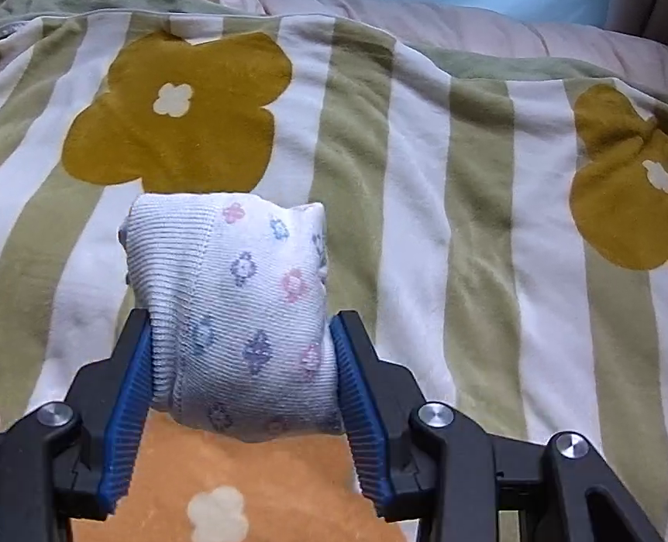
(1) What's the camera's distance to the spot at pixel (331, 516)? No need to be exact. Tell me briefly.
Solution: It's about 12 in away.
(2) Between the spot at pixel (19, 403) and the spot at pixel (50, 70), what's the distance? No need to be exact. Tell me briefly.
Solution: Approximately 17 in.
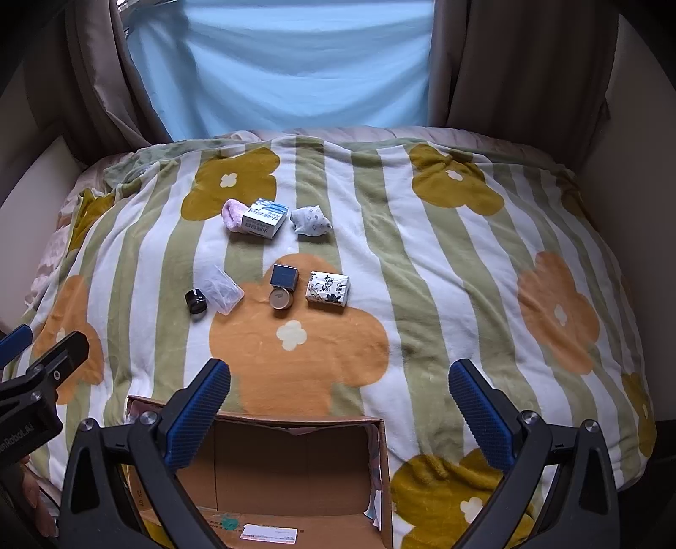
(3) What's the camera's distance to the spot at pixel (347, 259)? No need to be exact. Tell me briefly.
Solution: It's about 18 in away.
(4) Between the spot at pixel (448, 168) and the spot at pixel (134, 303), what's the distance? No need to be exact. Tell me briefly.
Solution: Approximately 31 in.
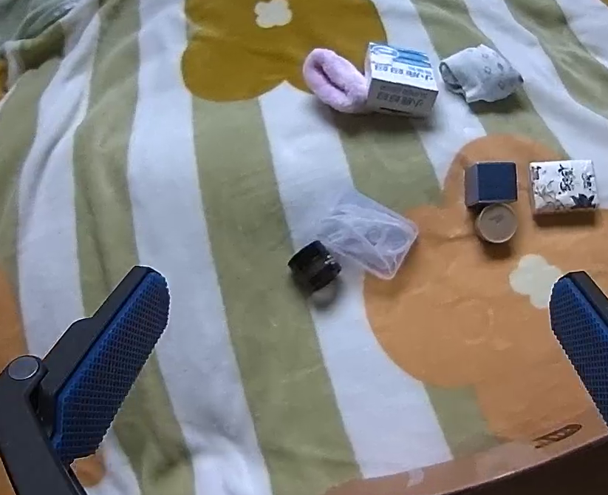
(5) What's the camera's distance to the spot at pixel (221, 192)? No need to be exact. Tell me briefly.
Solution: It's about 16 in away.
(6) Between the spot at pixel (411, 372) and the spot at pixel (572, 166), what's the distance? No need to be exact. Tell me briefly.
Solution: Approximately 9 in.
